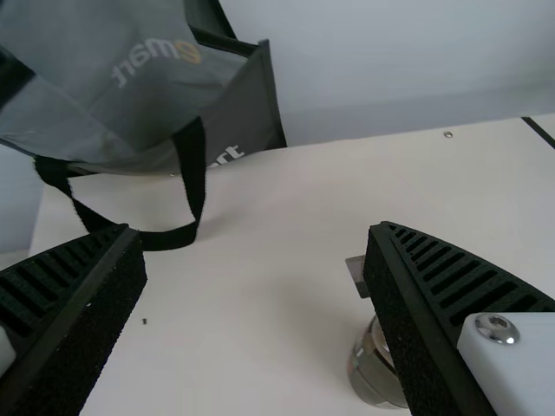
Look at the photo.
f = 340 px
Prompt: depth check: the point at (294, 254) beyond the point at (325, 365)?
Response: yes

Prompt: I want to know how far the point at (137, 178) is from the camera.
Response: ~46.7 cm

Prompt: I want the depth gap: how far behind the point at (509, 248) is the point at (300, 88)?
Response: ~24.6 cm

Prompt: What's the range from the camera to the point at (107, 134)?
Response: ~43.4 cm

Prompt: Tell me how far into the scene the point at (534, 257) sits, measured from the camera.
Response: ~42.2 cm

Prompt: If you measured straight from the point at (300, 88) to the point at (509, 248) with a ruler, what would you get?
Response: ~45.3 cm

Prompt: How far off is the point at (137, 178) from the point at (325, 365)?
Response: ~33.8 cm

